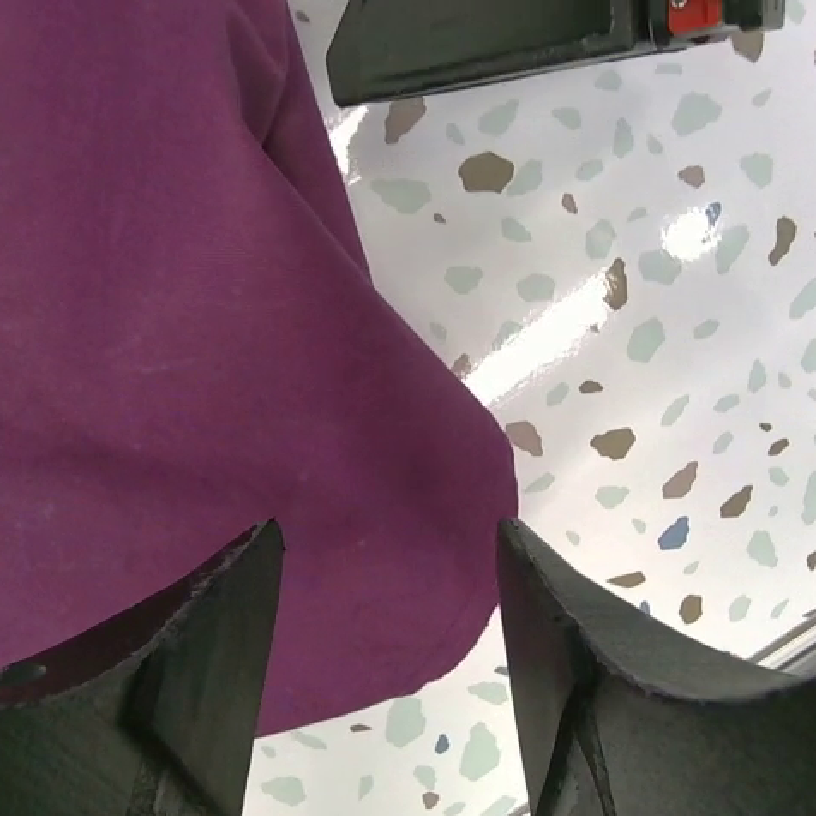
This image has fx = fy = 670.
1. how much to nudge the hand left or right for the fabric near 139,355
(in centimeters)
7.4 cm to the left, more or less.
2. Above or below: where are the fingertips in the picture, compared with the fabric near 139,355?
The fingertips appear below the fabric near 139,355 in the picture.
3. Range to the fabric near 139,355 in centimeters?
Its depth is about 19.2 cm.
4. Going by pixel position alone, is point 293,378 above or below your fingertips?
In the image, point 293,378 is above the fingertips.
